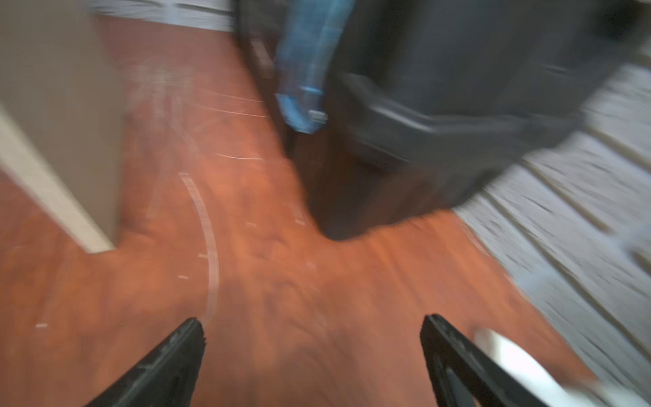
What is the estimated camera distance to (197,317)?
12.6cm

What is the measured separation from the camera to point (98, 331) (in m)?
0.11

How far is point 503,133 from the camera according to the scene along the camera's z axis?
0.421ft

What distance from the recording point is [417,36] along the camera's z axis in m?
0.09

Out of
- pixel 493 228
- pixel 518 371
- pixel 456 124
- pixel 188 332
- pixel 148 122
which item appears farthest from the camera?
pixel 493 228

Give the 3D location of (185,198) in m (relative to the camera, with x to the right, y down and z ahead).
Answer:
(-0.099, -0.002, 0.171)

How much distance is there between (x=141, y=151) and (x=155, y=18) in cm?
30.1

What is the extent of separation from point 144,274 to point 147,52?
283 millimetres

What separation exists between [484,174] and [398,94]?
0.17 m

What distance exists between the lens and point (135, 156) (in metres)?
0.18

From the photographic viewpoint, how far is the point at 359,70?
4.24 inches

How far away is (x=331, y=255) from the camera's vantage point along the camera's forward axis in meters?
0.17

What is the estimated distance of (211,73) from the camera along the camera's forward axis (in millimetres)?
288

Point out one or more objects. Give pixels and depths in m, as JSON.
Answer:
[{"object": "black toolbox", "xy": [458, 88], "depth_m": 0.105}]

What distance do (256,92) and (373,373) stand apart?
0.953ft

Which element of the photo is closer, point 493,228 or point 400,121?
point 400,121

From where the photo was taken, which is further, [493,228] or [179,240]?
[493,228]

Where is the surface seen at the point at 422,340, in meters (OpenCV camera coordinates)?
(0.045, 0.056, 0.098)
